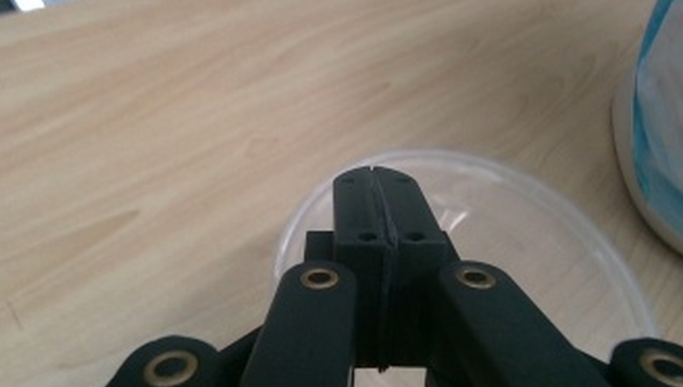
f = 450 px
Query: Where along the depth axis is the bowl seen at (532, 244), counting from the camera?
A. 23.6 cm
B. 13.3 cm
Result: A
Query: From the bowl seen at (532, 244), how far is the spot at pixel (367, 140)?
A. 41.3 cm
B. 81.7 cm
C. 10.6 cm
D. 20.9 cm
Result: C
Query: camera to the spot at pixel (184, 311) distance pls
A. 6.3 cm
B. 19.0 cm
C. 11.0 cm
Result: B
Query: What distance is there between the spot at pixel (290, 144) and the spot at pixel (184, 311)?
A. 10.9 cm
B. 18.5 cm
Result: A
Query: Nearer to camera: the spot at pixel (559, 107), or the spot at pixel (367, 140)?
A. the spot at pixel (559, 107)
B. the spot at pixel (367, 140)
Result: B
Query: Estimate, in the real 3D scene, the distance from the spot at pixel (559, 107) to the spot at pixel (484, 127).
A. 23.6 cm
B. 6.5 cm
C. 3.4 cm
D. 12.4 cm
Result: B
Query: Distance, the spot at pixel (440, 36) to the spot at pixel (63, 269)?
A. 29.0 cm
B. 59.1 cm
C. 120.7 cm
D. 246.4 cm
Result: A
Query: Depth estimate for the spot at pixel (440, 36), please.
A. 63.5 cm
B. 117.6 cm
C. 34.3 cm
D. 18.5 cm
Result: C
